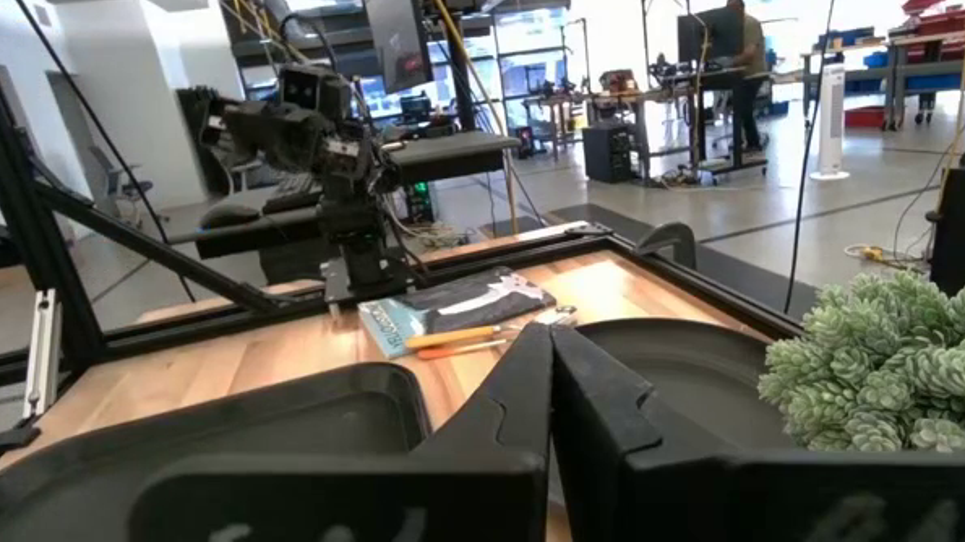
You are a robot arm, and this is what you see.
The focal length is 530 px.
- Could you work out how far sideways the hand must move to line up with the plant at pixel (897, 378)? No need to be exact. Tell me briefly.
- That's 17 centimeters to the right.
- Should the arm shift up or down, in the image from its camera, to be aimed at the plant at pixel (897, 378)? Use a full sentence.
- It has to go down to point at the plant at pixel (897, 378).
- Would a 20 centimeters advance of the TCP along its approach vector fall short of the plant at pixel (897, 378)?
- no
